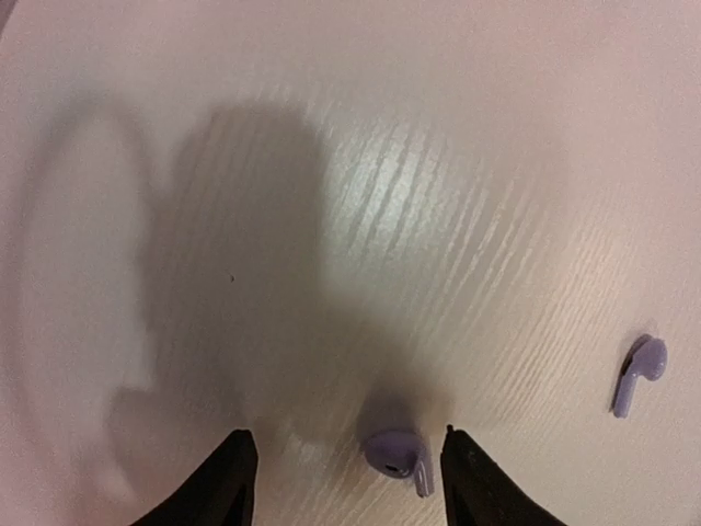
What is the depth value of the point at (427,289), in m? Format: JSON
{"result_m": 0.10}
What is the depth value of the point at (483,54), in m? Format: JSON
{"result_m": 0.09}
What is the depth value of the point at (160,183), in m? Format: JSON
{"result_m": 0.09}
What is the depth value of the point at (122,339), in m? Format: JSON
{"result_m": 0.10}
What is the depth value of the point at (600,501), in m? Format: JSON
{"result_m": 0.12}
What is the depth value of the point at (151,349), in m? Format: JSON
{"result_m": 0.10}
